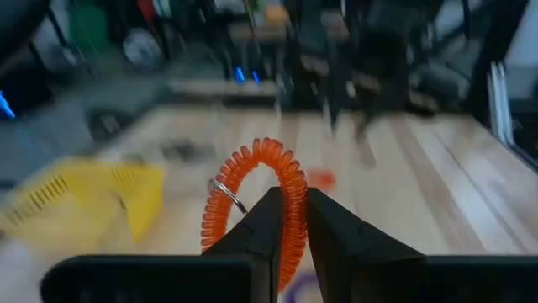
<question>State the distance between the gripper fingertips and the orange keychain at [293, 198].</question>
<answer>0.009 m.</answer>
